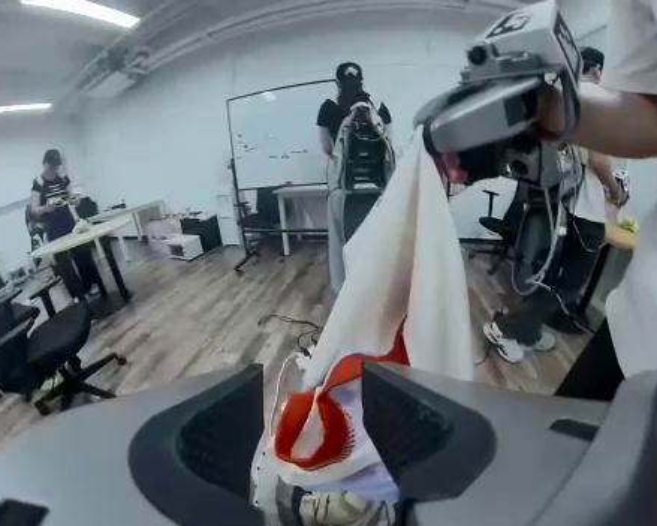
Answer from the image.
[INFO] the surface at [174, 96] ↔ the surface at [196, 105] distance: 51cm.
[INFO] sensor-to-surface at [156, 117] distance: 266cm.
[INFO] deeper of the surface at [174, 96] and the surface at [208, 304]: The surface at [174, 96].
[INFO] the surface at [196, 105] camera distance: 254cm.
[INFO] the surface at [503, 182]–the surface at [156, 117] distance: 504cm.
[INFO] measured depth of the surface at [503, 182]: 224cm.
[INFO] depth order the surface at [183, 146] vs the surface at [216, 294] - farther: The surface at [183, 146].
